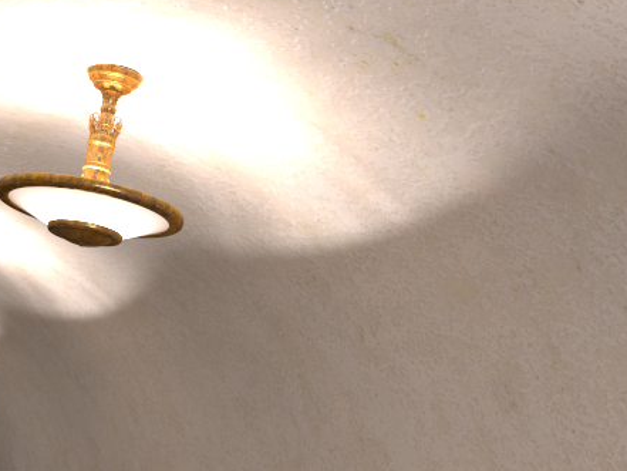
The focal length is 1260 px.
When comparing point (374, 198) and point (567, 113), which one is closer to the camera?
point (567, 113)

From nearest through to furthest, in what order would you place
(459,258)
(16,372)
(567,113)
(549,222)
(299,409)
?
(567,113) → (549,222) → (459,258) → (299,409) → (16,372)

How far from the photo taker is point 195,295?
31.8 ft

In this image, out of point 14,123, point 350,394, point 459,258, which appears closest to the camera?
point 459,258

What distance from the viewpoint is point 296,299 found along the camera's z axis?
853 cm

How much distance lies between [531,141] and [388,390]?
2741 mm

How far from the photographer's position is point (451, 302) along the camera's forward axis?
7.16 m

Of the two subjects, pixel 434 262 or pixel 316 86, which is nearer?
pixel 316 86

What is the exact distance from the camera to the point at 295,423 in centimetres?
939

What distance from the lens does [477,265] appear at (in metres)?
6.78

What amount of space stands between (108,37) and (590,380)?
2948 mm

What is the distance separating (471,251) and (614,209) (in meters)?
1.10

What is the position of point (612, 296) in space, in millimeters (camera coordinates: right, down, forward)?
(1388, 295, 6111)

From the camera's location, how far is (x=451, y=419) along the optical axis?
7627mm

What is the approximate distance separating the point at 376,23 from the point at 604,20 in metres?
1.04

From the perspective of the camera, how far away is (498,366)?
7075mm

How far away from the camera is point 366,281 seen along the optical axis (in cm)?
771

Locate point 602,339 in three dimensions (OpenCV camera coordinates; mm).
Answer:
(1390, 511, 6305)

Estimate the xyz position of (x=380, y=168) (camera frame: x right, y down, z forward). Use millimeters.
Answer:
(343, -344, 6745)

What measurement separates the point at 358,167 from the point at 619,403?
1.80 meters

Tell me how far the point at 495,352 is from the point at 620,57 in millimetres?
2365

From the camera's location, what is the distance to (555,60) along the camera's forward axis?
17.4 ft

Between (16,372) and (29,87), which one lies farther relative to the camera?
(16,372)
